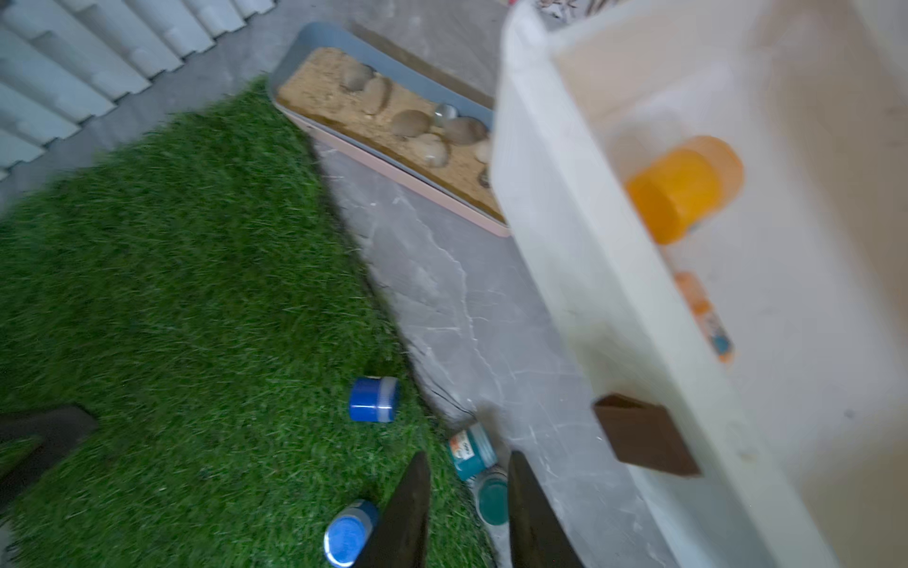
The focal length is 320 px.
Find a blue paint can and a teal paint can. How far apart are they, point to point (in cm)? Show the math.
Blue paint can: at (373, 395), depth ≈ 26.2 cm
Teal paint can: at (471, 450), depth ≈ 27.4 cm
Difference across the image ≈ 9.4 cm
Depth difference = 27.4 - 26.2 = 1.2 cm
Total distance = sqrt(difference across the image^2 + depth difference^2) = sqrt(9.4^2 + 1.2^2) = 9.5 cm
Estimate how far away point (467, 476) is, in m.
0.270
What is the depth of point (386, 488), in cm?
27.3
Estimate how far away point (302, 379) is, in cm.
27.6
